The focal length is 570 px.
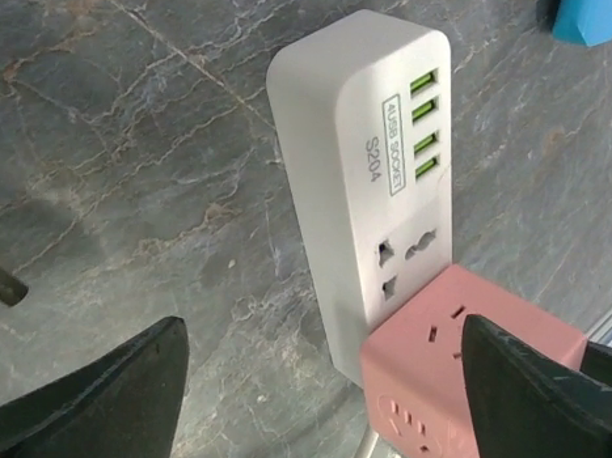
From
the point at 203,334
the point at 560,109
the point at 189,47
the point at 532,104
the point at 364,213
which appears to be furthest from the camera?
the point at 560,109

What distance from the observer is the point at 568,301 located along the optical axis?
46.4cm

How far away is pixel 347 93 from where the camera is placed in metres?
0.153

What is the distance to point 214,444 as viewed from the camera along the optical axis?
23.0 cm

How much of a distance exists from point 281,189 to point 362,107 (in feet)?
0.156

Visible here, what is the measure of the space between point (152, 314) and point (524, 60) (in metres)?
0.199

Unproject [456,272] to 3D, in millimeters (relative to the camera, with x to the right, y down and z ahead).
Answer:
(61, 18, 226)

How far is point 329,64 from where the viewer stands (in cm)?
15.8

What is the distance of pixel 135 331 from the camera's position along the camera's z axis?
17.9 cm

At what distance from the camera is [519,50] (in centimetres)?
25.4

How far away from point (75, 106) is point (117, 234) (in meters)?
0.038

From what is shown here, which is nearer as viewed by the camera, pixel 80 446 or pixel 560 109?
pixel 80 446

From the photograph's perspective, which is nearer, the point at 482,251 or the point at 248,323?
the point at 248,323

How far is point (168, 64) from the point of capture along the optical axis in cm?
15.0

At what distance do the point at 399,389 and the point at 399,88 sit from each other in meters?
0.104

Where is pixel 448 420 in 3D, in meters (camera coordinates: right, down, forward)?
(0.048, 0.064, 0.184)

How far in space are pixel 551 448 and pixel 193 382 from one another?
146 millimetres

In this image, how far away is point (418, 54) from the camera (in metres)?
0.165

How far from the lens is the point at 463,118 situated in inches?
9.75

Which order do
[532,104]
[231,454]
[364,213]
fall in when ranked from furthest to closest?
[532,104] > [231,454] > [364,213]

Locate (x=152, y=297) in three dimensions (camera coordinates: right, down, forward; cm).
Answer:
(-4.8, 2.2, 17.8)

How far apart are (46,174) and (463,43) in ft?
0.535

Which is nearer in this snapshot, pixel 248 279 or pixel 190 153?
pixel 190 153
